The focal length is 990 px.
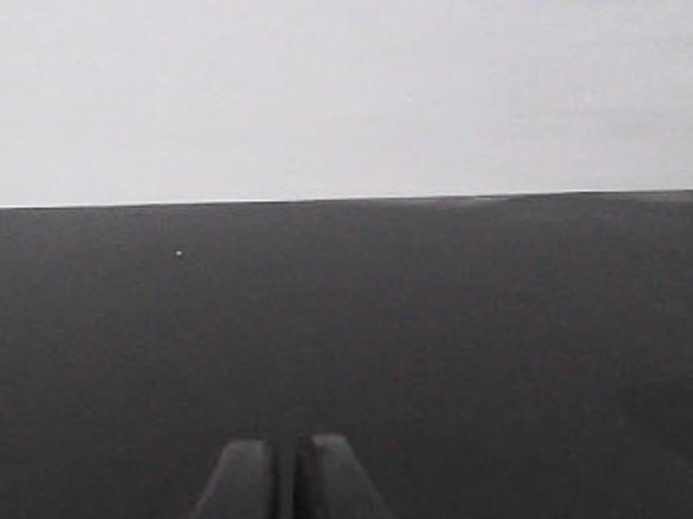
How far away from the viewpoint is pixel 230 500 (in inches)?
4.02

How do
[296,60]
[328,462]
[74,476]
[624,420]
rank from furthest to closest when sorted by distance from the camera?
[296,60]
[624,420]
[74,476]
[328,462]

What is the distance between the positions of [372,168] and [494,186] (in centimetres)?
10.9

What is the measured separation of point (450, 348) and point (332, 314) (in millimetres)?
84

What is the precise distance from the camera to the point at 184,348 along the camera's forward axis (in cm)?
58.5

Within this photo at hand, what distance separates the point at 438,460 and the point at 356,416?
5.6 centimetres

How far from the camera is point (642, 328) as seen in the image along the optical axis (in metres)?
0.630

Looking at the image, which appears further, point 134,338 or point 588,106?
point 588,106

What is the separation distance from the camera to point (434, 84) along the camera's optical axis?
2.757ft

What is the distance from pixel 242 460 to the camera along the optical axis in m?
0.114

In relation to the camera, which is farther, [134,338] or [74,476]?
[134,338]

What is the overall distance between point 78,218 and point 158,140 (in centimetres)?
9.6

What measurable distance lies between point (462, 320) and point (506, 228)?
18.4 cm

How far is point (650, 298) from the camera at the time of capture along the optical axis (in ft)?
2.208

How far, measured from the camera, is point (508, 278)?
2.248 feet

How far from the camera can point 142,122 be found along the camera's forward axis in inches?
32.89

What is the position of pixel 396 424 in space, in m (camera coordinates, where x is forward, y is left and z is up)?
(0.501, -0.025, -0.083)

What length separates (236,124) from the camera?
842mm

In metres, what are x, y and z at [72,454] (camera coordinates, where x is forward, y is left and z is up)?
(0.471, 0.132, -0.094)

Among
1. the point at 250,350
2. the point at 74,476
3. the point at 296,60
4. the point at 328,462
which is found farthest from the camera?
the point at 296,60

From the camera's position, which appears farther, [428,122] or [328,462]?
[428,122]

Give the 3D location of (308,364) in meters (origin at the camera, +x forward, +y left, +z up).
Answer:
(0.564, 0.022, -0.060)

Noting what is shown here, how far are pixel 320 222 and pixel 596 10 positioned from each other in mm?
283
